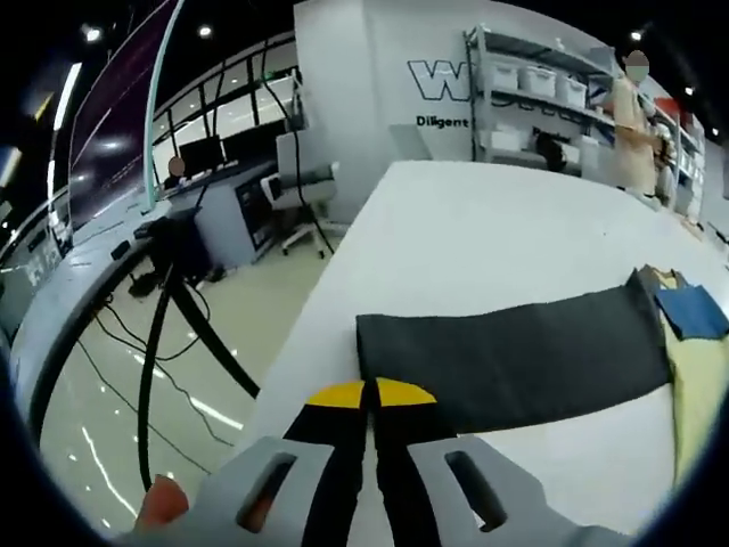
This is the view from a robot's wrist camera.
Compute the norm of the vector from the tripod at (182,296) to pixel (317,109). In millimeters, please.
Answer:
around 2223 millimeters
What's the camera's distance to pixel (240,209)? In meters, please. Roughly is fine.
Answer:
around 1.52 meters
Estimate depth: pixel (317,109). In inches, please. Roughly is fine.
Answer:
around 74 inches
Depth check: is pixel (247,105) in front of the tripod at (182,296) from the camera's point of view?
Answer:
nope
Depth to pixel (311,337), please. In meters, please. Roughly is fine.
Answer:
around 0.20 meters
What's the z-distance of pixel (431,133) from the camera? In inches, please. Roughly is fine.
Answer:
around 83 inches
